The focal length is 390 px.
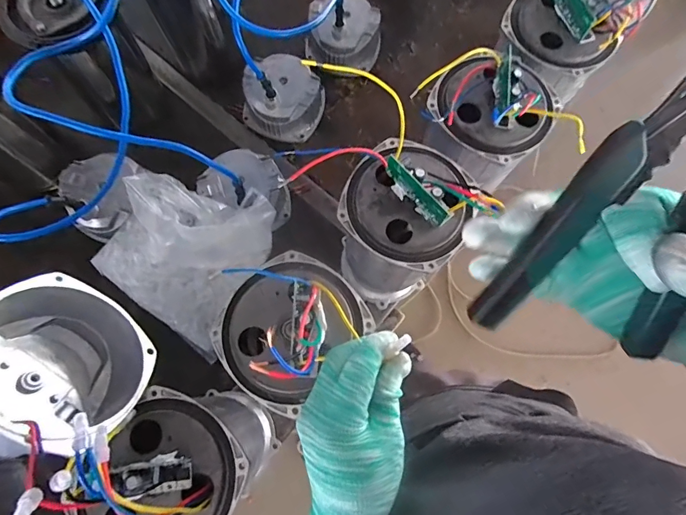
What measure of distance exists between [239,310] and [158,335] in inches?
10.65

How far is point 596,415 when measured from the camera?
1210 millimetres

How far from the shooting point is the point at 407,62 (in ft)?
2.449

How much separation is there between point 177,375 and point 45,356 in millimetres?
227

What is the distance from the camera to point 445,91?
1.471ft

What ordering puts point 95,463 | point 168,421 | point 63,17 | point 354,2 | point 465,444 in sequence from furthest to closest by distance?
point 354,2
point 63,17
point 168,421
point 465,444
point 95,463

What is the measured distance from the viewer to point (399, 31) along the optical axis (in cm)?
76.8

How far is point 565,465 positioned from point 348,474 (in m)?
0.142

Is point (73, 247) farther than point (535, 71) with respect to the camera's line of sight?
Yes

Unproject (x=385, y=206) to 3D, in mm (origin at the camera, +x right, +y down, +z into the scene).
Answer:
(43, -52, 403)

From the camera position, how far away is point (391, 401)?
0.988 feet

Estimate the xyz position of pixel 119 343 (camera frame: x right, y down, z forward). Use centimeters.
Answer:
(-21.6, 8.3, 38.3)

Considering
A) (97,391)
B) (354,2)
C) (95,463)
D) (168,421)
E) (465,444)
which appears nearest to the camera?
(95,463)

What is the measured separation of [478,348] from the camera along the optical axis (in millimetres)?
1368

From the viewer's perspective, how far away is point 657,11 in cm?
207.2

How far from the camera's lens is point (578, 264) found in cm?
23.6

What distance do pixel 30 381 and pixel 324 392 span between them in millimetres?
257

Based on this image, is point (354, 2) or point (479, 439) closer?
point (479, 439)

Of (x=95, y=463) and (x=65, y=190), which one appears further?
(x=65, y=190)

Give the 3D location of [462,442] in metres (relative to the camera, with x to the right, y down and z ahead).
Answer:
(0.095, 0.147, 0.315)

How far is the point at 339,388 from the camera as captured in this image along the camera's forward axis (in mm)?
288

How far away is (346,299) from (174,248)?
25.1 centimetres

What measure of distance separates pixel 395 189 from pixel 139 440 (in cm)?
33.0
